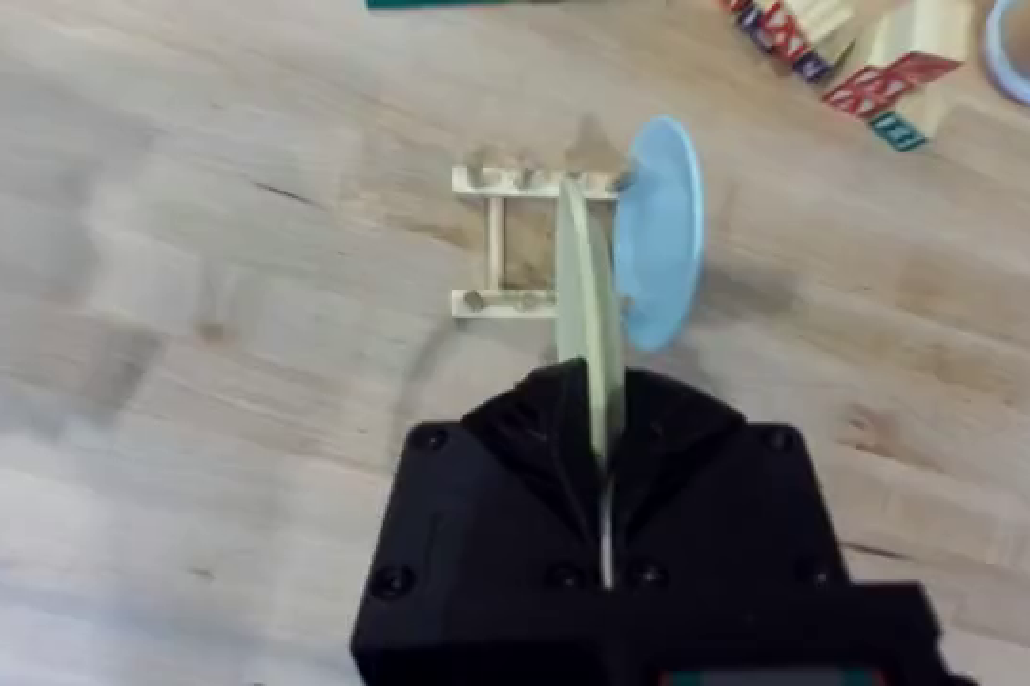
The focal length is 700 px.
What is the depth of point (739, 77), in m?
0.42
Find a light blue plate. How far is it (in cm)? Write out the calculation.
Pixel: (659, 212)
Endpoints: (659, 119), (659, 347)
Size in the image = 347 − 119 = 228 px
True size ≈ 10.6 cm
Depth = focal length × true size / size in the image = 700 × 10.6 / 228 = 32.5 cm
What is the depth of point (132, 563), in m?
0.37
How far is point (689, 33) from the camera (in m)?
0.42
